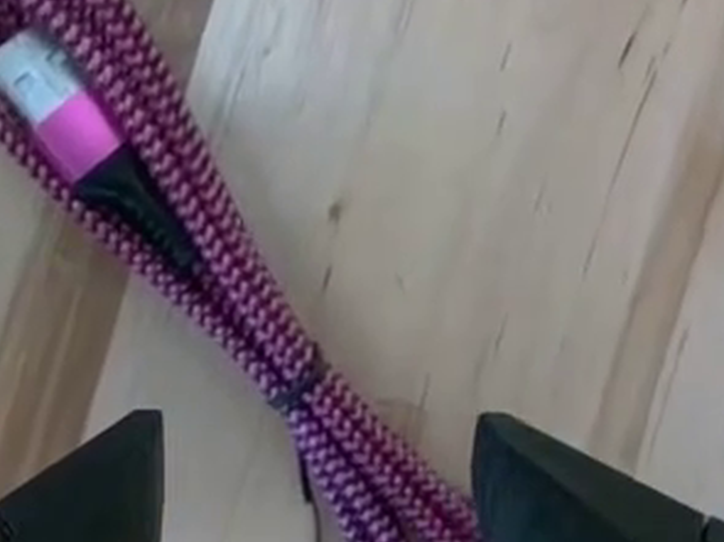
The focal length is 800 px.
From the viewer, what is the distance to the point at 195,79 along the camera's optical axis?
136 mm

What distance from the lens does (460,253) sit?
5.84 inches

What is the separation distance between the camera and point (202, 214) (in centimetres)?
12.4

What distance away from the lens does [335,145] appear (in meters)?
0.143

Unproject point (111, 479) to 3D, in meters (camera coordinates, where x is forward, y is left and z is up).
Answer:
(0.078, 0.026, -0.021)

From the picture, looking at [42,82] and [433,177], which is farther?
[433,177]

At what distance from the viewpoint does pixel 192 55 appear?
0.448 ft

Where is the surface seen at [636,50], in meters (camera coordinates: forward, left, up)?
(0.161, -0.051, 0.041)

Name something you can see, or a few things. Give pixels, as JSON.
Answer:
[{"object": "magenta braided USB cable", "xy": [190, 244]}]

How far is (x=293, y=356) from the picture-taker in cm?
12.7

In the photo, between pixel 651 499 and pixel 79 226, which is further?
pixel 79 226

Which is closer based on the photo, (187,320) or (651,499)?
(651,499)

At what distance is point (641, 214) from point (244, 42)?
81 millimetres

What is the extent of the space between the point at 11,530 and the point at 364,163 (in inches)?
3.74

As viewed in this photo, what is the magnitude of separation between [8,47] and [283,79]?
0.047 m

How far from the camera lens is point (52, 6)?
117mm

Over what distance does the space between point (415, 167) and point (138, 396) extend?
2.50 inches

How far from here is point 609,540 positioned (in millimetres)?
73
